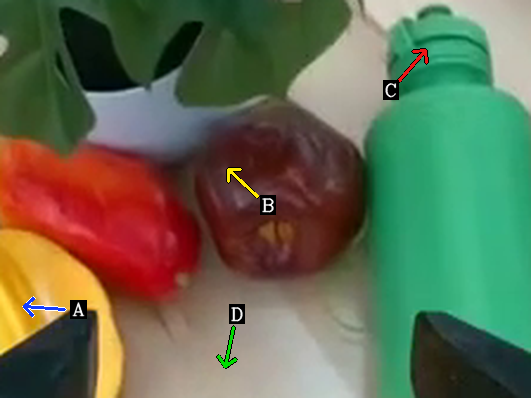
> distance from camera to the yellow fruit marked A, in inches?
Approx. 12.4 inches.
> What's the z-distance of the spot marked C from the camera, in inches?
Approx. 14.1 inches.
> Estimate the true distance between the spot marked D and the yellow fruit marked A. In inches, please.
Approx. 3.8 inches.
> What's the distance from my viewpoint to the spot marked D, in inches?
Approx. 14.0 inches.
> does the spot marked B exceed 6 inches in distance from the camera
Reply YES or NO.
YES.
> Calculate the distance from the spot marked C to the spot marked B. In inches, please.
Approx. 4.2 inches.
